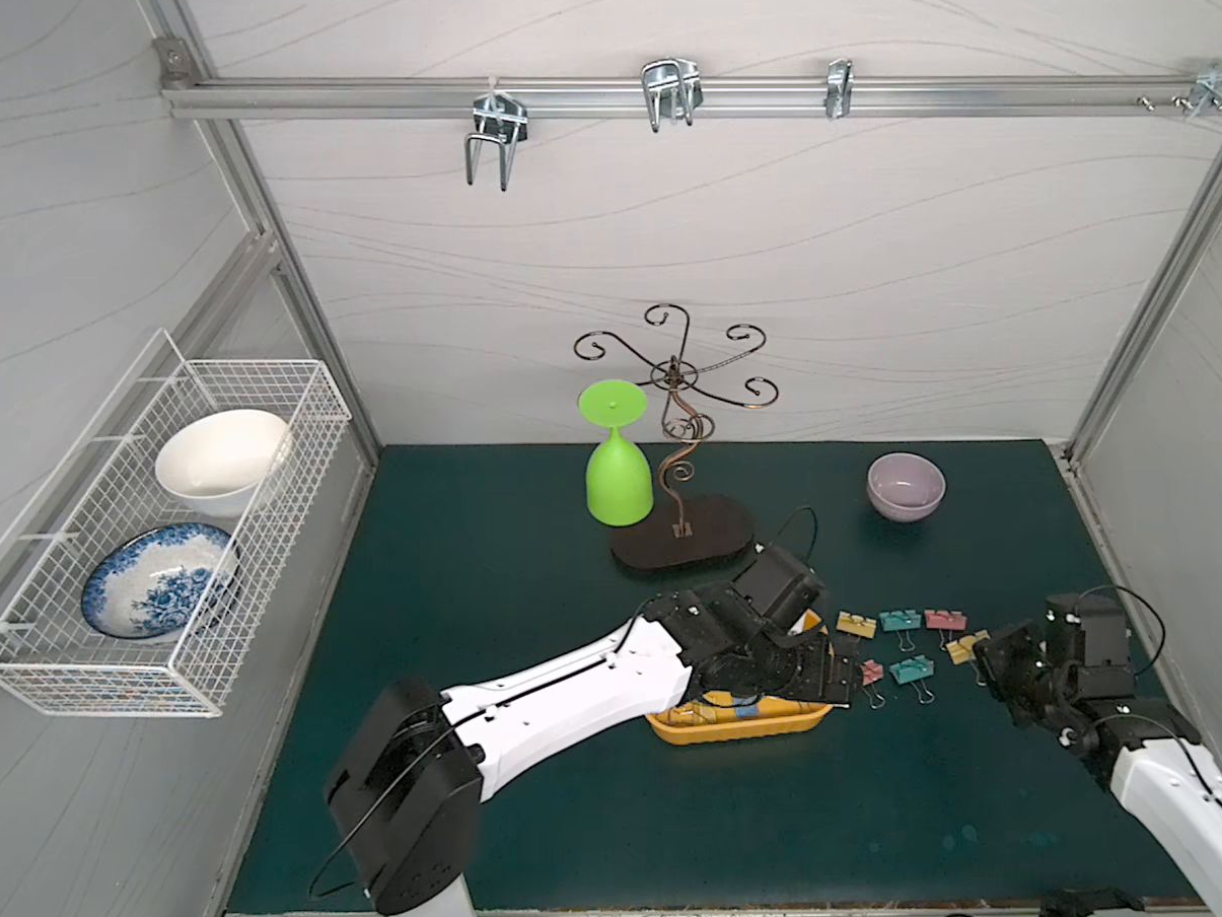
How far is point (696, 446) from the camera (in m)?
0.97
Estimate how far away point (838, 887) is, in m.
0.82
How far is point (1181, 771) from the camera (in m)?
0.55
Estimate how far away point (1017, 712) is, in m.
0.78
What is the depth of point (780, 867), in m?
0.82
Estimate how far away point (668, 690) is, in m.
0.56
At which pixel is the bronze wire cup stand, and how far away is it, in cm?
(684, 530), 110.9 cm
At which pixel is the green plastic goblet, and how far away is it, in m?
(620, 487), 0.885 m
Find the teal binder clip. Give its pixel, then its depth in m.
(904, 622), 0.999 m
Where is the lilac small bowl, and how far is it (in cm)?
(904, 487), 116.6 cm
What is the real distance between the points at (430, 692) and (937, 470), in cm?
87.2
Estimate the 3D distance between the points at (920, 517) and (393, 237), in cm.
82.8
